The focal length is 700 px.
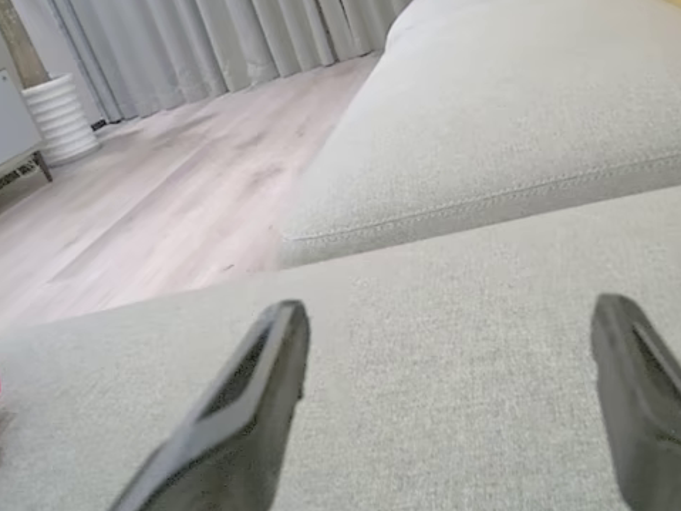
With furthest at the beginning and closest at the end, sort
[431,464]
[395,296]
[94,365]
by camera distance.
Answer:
[94,365]
[395,296]
[431,464]

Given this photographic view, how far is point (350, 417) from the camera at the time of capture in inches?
11.88

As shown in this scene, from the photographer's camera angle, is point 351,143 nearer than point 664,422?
No

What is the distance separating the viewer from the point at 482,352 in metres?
0.310

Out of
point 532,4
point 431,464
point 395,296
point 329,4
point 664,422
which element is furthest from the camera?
point 329,4

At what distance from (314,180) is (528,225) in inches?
14.50

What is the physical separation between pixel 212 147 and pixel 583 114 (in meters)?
2.288

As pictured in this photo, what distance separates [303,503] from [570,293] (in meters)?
0.157

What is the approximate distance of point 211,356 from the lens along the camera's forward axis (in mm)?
404

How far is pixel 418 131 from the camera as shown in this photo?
0.751 meters

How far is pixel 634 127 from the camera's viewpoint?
0.601 metres

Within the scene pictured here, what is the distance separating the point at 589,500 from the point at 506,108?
0.549 metres

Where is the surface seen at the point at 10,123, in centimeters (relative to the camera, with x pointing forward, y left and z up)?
(298.7, 129.1, 52.2)

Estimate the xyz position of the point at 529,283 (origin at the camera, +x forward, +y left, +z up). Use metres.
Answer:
(0.353, -0.097, -0.015)

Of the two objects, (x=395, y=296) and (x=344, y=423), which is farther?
(x=395, y=296)

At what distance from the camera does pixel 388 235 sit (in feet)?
2.100

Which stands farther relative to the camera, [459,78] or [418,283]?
[459,78]

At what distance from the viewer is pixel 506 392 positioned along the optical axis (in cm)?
28.0

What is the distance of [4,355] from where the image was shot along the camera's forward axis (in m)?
0.535

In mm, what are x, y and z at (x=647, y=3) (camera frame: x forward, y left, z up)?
(1044, -477, 393)

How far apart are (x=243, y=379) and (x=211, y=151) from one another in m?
2.726

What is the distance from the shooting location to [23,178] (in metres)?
3.441

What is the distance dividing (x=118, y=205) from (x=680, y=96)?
6.873 ft
